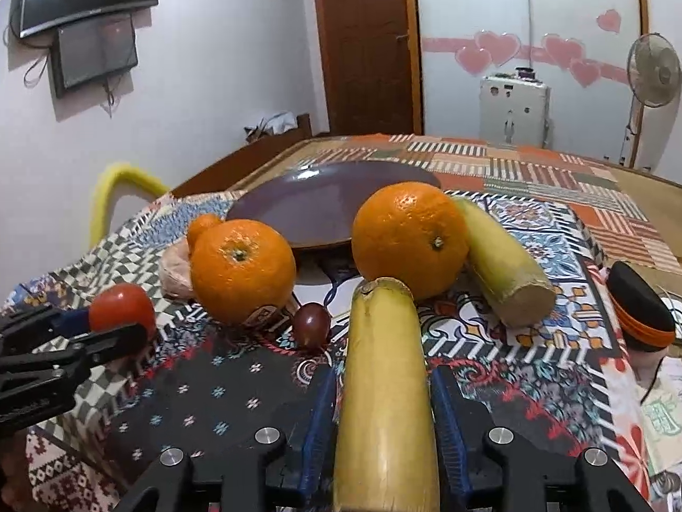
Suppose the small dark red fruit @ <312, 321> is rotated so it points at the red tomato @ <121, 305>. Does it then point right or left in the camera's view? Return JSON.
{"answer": "left"}
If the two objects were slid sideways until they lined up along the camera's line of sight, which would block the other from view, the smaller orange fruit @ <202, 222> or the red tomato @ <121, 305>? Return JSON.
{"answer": "the red tomato"}
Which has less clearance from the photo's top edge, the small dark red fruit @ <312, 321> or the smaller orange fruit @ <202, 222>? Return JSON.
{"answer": "the smaller orange fruit"}
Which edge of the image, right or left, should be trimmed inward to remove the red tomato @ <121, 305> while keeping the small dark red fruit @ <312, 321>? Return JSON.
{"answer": "left"}
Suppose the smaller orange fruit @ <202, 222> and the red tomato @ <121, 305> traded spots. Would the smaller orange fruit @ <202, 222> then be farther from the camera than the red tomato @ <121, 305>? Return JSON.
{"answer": "no"}
